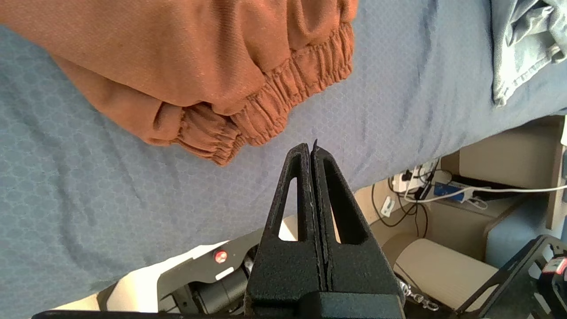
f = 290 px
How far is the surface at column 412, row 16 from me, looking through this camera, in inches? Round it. 12
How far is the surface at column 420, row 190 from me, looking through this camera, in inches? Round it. 51
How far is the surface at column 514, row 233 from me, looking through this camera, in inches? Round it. 42
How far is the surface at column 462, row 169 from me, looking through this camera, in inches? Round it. 48
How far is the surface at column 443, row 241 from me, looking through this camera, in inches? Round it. 51
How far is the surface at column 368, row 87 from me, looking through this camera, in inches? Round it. 11
